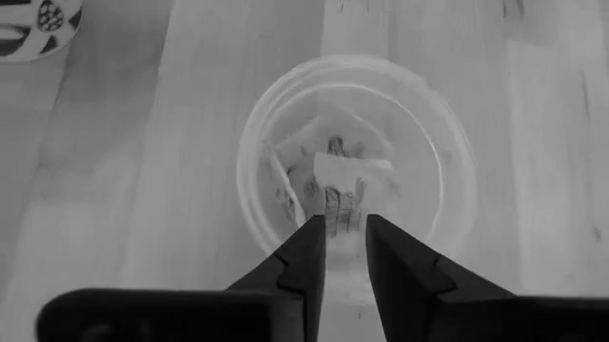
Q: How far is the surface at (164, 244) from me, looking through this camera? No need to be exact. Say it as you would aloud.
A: six inches
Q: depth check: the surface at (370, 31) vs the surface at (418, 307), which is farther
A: the surface at (370, 31)
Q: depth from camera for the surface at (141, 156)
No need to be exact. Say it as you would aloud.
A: seven inches
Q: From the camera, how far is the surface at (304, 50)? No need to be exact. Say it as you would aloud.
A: eight inches
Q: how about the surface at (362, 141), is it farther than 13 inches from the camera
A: no
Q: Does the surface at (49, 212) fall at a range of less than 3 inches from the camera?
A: no
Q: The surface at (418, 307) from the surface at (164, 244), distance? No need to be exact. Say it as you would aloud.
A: five inches
